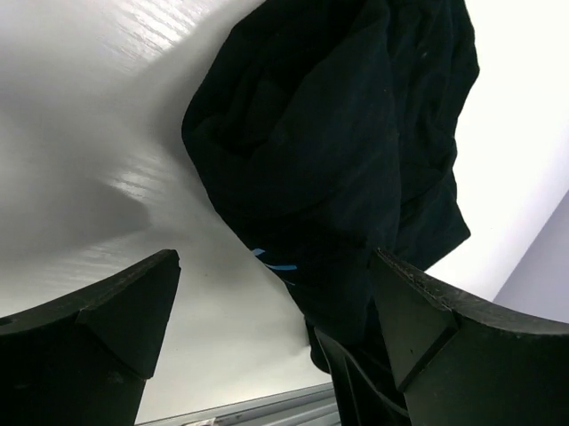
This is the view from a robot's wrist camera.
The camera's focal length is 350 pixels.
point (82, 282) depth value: 14.9 cm.
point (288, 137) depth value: 12.1 cm.
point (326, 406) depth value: 39.3 cm.
